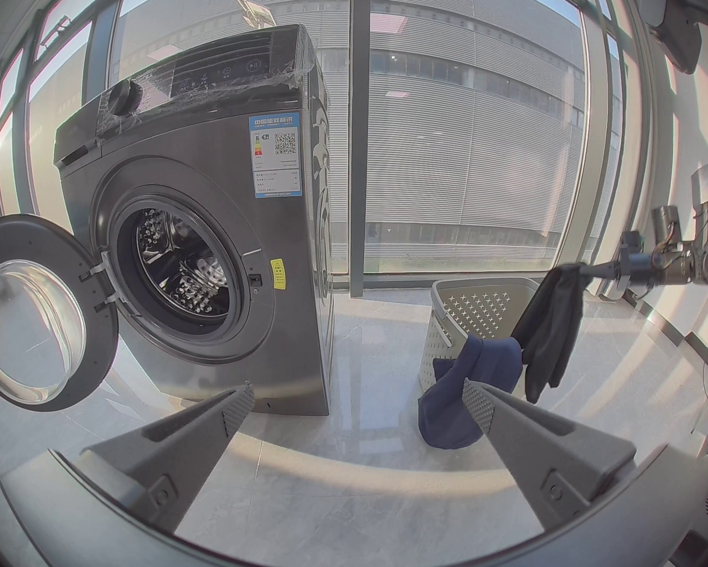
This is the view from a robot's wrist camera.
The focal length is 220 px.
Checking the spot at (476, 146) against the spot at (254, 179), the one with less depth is the spot at (254, 179).
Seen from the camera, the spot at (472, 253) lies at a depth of 48.8 inches.
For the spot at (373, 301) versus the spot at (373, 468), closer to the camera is the spot at (373, 468).
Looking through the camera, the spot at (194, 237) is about 23.7 inches away.
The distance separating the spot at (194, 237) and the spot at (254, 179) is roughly 19.5 inches.
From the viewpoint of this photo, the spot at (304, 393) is 20.4 inches away.
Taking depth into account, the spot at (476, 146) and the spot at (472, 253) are 23.8 inches apart.
